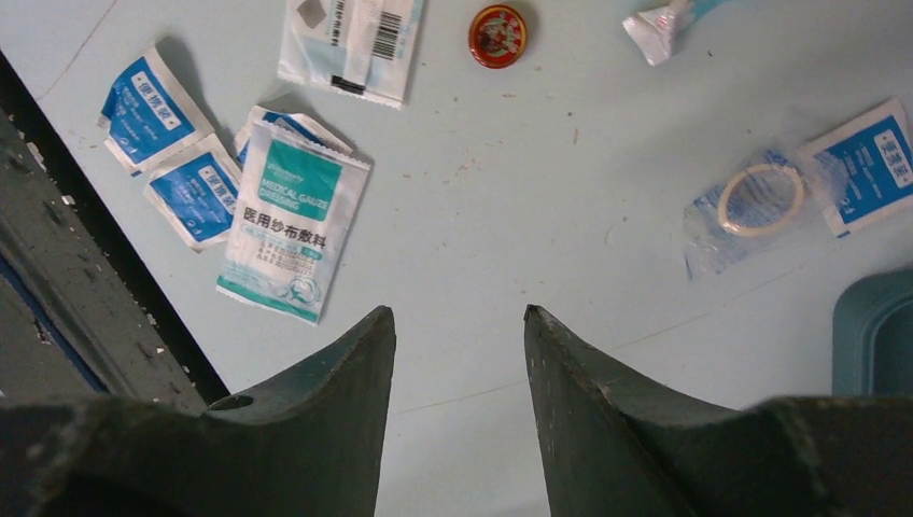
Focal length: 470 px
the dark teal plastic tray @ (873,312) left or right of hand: right
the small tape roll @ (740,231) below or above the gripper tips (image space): above
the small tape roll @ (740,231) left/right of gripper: right
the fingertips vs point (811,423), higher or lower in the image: higher
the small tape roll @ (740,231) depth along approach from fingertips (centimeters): 6.6
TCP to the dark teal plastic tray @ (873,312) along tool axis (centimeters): 3.8
